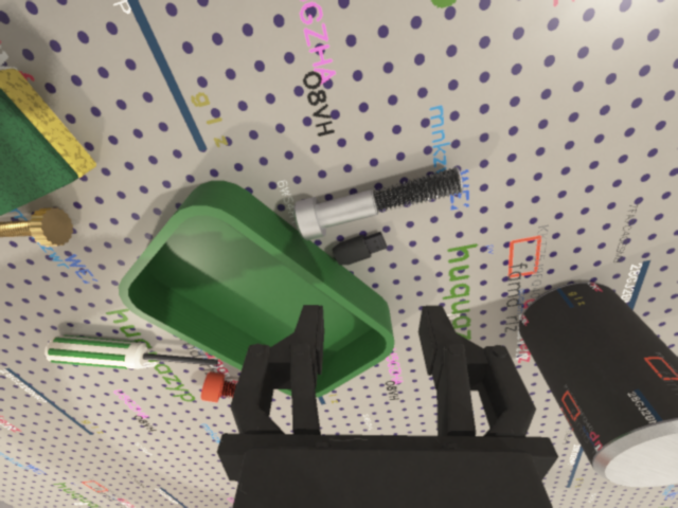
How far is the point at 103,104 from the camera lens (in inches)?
7.31

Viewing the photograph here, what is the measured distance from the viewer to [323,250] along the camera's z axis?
241mm

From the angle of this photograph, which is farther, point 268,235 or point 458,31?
point 268,235

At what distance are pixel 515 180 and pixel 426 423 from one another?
0.281 meters

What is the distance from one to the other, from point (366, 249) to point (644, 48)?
0.572ft

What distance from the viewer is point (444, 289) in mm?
262

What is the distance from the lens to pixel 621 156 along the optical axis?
20.1 centimetres

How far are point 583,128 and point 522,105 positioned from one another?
39 millimetres

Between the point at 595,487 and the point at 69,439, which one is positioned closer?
the point at 69,439

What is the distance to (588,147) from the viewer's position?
0.198 meters

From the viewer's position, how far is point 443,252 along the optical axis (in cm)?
24.2

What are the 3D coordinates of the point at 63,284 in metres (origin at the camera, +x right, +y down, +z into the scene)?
(-0.207, 0.023, 0.260)

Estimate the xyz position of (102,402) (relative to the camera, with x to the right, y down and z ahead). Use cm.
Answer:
(-24.1, 15.2, 35.2)

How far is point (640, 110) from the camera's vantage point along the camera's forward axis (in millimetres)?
187

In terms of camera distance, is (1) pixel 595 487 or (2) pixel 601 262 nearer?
(2) pixel 601 262

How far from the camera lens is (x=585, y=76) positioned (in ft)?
0.581

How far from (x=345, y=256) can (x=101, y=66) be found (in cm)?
16.8

